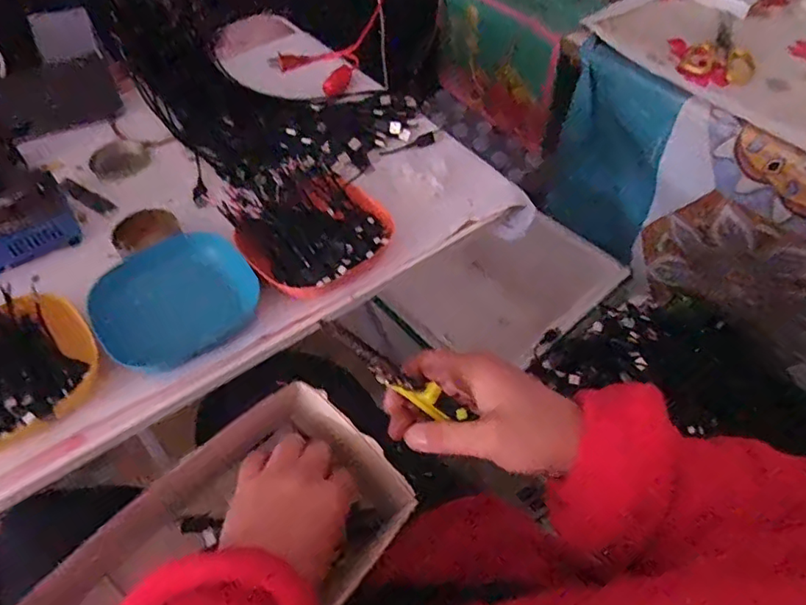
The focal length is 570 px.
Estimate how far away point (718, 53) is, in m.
0.76
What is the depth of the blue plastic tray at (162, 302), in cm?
52.7
